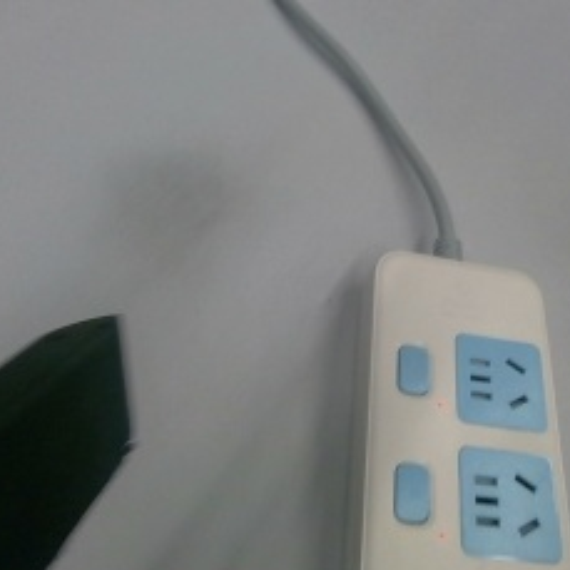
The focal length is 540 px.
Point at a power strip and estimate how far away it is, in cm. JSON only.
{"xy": [456, 501], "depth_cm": 17.2}
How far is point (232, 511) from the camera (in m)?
0.185
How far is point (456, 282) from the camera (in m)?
0.212
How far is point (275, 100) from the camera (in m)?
0.281
